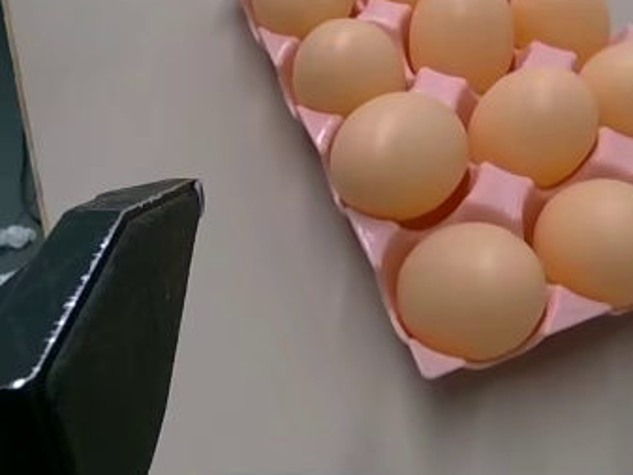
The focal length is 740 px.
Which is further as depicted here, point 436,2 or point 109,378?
point 436,2

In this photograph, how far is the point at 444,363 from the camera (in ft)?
0.650

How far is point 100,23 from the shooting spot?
33.7cm

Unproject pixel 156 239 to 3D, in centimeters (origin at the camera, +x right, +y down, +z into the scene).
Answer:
(-1.7, 0.0, 8.4)

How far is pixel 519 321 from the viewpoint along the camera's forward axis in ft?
0.640

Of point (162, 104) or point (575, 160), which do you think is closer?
point (575, 160)

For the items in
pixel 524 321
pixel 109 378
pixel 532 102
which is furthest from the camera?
pixel 532 102

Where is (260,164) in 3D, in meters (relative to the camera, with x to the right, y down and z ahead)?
(-0.021, -0.028, 0.284)

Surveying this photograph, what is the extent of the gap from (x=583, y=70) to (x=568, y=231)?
2.89 inches

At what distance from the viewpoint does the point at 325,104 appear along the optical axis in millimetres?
246

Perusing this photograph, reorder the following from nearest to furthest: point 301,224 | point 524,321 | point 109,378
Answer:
point 109,378 < point 524,321 < point 301,224

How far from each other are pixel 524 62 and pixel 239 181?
113 mm

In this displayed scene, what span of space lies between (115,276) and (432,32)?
212 mm

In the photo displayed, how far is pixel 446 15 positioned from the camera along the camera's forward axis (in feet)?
0.846

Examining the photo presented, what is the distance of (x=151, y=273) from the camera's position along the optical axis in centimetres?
8.1

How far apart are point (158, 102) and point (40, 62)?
0.060 m

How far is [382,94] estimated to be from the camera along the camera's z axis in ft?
0.802

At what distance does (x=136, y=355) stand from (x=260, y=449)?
0.147m

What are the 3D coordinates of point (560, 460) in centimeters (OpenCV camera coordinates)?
(6.8, 6.2, 20.8)

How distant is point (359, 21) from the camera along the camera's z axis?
0.253 m

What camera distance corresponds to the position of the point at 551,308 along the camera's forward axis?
0.661 feet

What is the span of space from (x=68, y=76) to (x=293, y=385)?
17.3cm
